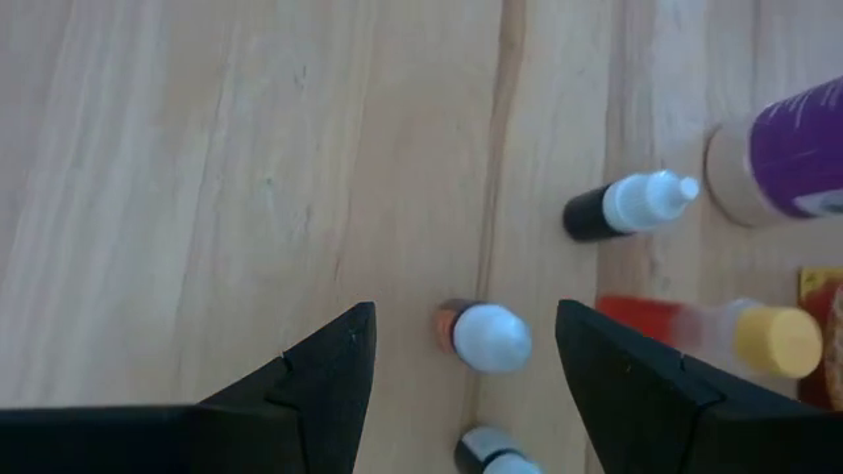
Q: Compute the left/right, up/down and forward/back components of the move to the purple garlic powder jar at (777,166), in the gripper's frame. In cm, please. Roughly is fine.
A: Right: 11 centimeters, then up: 3 centimeters, then forward: 5 centimeters.
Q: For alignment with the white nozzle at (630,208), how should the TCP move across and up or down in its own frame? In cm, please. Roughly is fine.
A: Right: 5 centimeters, then up: 2 centimeters.
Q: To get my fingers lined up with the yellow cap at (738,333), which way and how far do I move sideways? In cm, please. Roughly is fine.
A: Right: 7 centimeters.
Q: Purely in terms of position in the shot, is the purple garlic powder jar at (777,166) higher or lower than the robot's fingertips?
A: Higher.
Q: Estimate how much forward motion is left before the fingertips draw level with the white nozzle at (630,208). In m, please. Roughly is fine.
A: 0.03 meters.
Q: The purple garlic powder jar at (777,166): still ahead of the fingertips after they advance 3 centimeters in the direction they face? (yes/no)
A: Yes.
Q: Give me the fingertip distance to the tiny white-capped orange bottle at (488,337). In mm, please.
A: 8 millimeters.
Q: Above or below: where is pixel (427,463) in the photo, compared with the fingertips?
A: Below.
